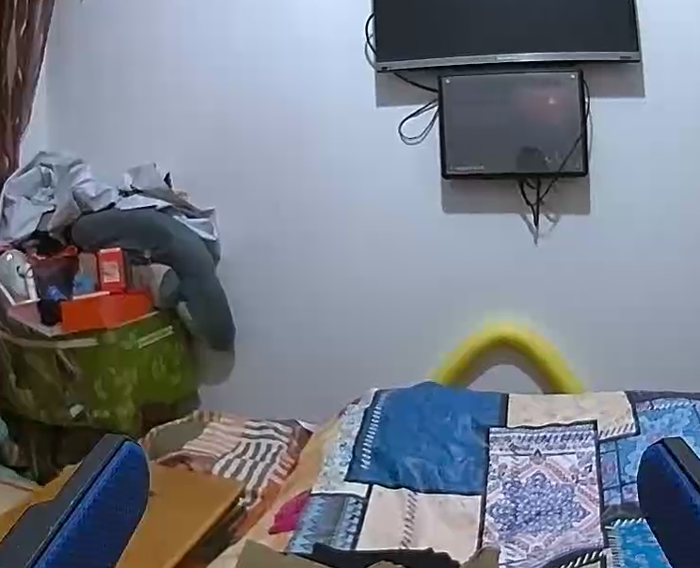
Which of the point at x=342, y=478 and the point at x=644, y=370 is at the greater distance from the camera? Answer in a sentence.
Seen from the camera, of the point at x=342, y=478 and the point at x=644, y=370 the further one is the point at x=644, y=370.
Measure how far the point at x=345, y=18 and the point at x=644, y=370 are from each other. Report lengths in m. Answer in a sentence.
From the point at x=345, y=18 to the point at x=644, y=370 it is 1.36 m.
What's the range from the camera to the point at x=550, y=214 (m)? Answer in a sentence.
The range from the camera to the point at x=550, y=214 is 1.53 m.
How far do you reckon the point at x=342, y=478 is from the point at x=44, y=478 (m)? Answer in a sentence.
In the real scene, the point at x=342, y=478 and the point at x=44, y=478 are separated by 1.42 m, point to point.
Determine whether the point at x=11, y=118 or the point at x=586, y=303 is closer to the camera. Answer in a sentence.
Between the point at x=11, y=118 and the point at x=586, y=303, the one that comes first in depth is the point at x=586, y=303.
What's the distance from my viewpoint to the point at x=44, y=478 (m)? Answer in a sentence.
From the lens, the point at x=44, y=478 is about 1.72 m away.
